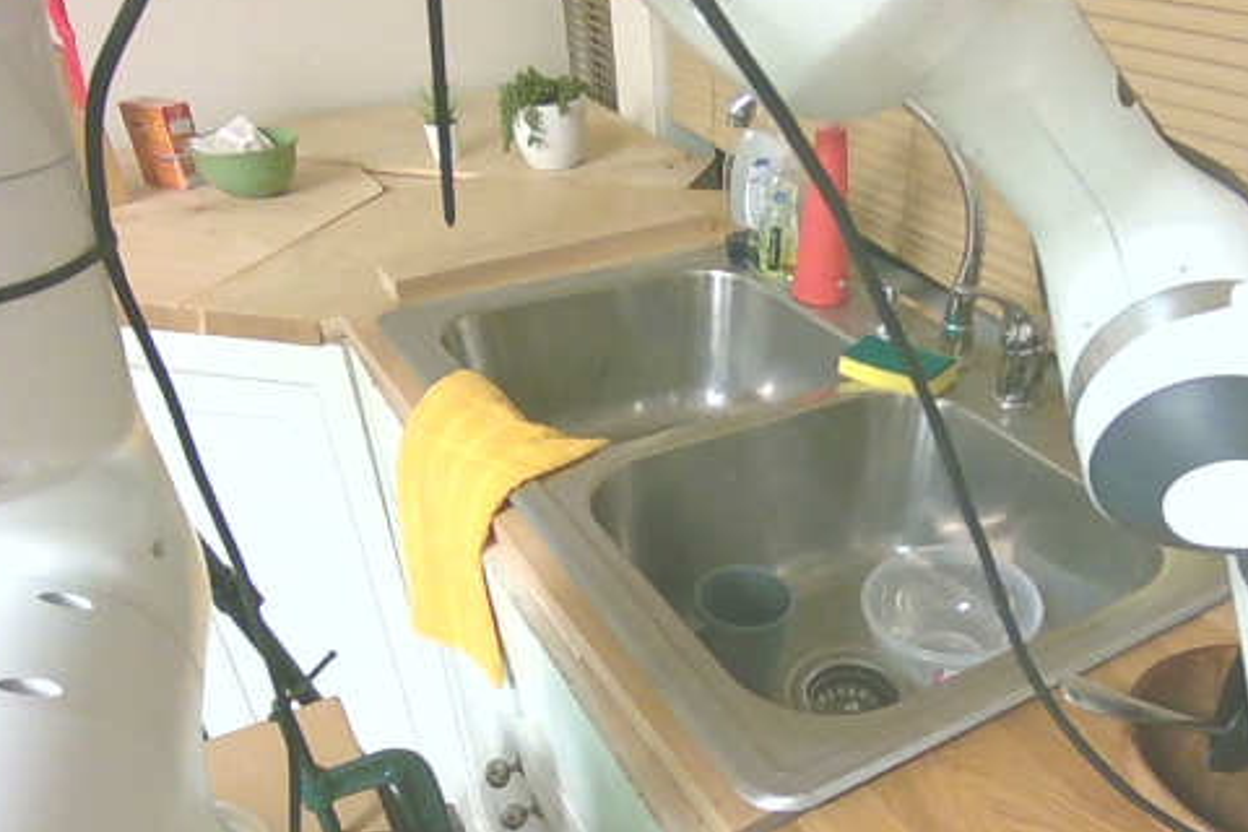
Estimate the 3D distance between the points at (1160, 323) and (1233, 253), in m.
0.049
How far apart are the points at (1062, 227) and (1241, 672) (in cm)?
26.6
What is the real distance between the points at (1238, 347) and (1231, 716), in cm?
27.6
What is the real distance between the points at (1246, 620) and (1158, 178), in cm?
23.5
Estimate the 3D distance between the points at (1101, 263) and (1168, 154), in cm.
5.2
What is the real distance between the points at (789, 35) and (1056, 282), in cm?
21.8
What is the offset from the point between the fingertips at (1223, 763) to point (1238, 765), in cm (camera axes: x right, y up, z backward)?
0.1, 0.2, 1.7
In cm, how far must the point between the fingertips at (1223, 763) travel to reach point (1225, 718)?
4.5
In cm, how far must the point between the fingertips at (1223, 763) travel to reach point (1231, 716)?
5.3
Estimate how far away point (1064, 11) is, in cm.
35.4
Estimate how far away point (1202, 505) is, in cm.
36.7
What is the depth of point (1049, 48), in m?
0.362
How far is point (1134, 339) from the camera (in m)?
0.371
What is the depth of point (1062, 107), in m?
0.382
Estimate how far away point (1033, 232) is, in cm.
43.8
